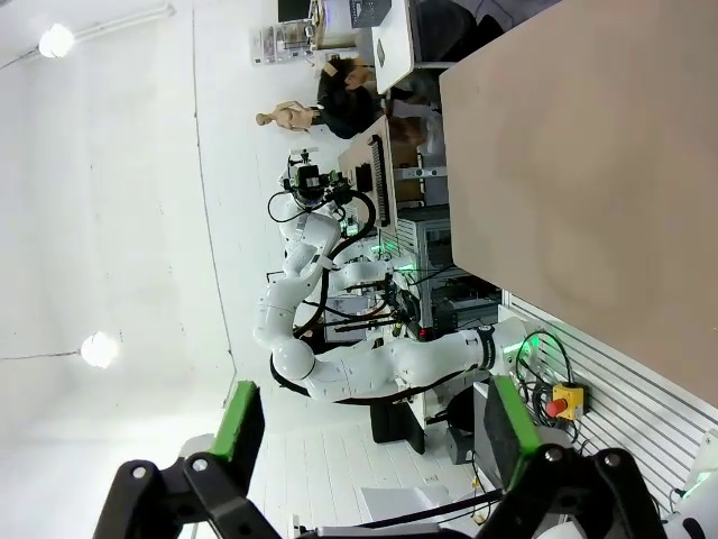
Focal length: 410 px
- Let me know the depth of the beige table at pixel (x=606, y=170). In metres, please. Roughly is fine.
- 0.5 m
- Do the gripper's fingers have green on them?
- Yes, both fingers have green along them.
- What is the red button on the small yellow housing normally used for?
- Stopping the machine in an emergency
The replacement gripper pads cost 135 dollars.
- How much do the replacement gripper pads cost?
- 135 dollars
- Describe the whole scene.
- The photo shows a workshop or lab turned on its side, with white walls and bright hanging lights. A white robot arm with black cables stands near a large, bare tan tabletop, and the camera's own black and green gripper is at the edge. Farther back there are more desks, equipment, a person in dark clothes and a mannequin-like figure.
